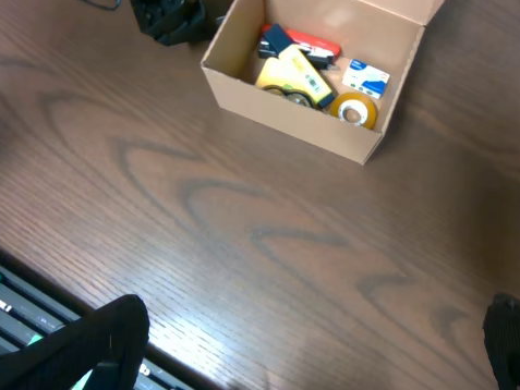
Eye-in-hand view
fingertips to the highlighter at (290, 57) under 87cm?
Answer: Yes.
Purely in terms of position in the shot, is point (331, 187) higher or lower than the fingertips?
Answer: Higher.
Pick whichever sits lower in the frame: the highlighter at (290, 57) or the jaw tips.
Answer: The jaw tips.
